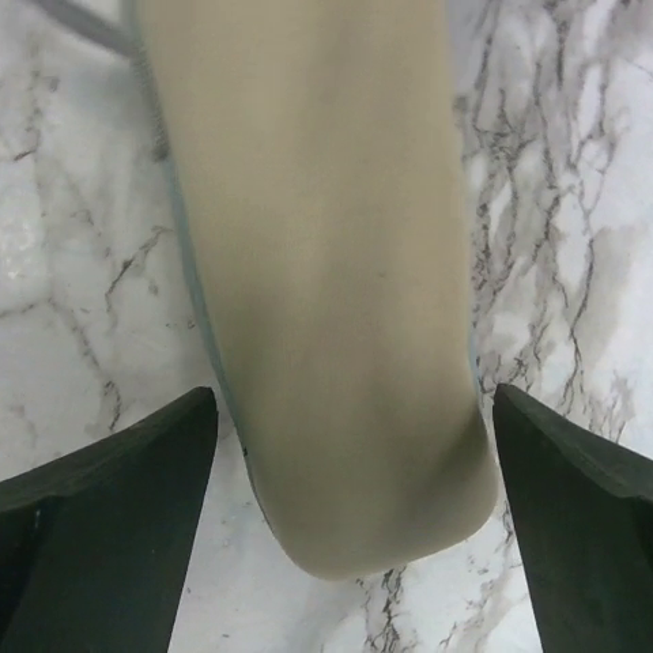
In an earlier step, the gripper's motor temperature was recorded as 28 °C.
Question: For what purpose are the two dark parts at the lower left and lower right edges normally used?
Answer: They are normally used to grasp and hold objects.

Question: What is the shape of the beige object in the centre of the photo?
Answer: Elongated, with a rounded end

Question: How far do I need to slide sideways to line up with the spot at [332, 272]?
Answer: left: 0.4 cm

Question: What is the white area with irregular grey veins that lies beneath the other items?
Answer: A marble-patterned surface

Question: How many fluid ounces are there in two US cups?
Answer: There are 16 US fluid ounces in two US cups.

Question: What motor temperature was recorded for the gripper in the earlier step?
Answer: The recorded motor temperature was 28 °C.

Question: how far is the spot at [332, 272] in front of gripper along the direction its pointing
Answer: 0.7 cm

